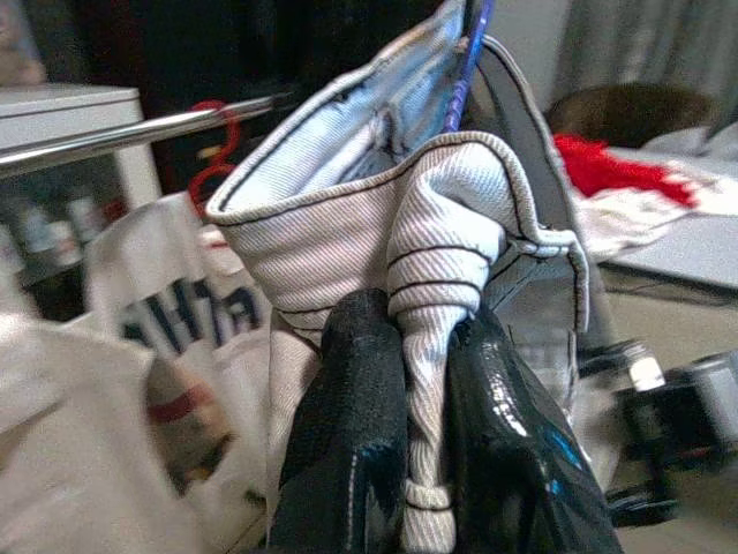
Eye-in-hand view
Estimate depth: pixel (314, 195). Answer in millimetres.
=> about 93 millimetres
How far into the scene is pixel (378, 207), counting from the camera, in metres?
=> about 0.094 metres
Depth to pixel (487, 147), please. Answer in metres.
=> about 0.080 metres
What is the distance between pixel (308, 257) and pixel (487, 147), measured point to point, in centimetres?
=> about 4.2 centimetres
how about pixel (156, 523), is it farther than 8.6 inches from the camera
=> yes
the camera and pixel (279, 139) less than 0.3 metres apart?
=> yes
